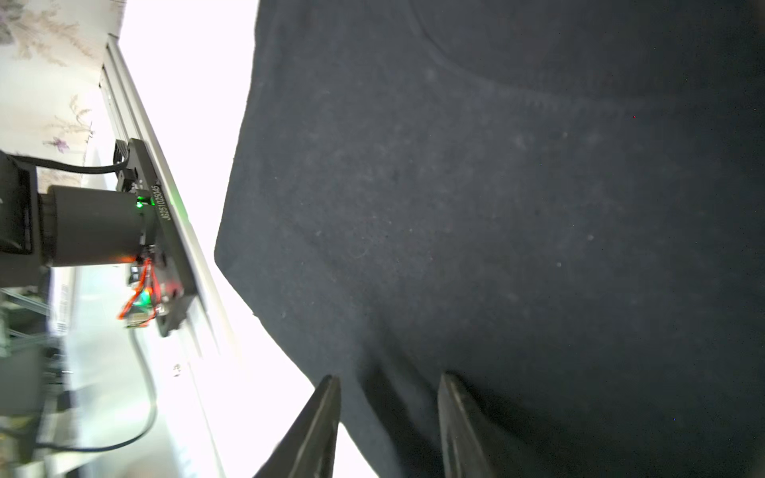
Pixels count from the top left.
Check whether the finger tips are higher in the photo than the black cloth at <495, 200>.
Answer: No.
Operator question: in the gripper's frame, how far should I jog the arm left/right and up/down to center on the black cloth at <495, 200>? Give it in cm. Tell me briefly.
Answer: Shift 3.4 centimeters right and 6.0 centimeters up.
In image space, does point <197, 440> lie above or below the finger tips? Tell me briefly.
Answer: Point <197, 440> appears below the finger tips in the shot.
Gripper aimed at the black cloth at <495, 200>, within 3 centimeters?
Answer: no
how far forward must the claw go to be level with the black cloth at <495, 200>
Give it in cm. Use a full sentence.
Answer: The forward distance from the fingertips along the tool axis to the black cloth at <495, 200> is 1.8 centimeters.
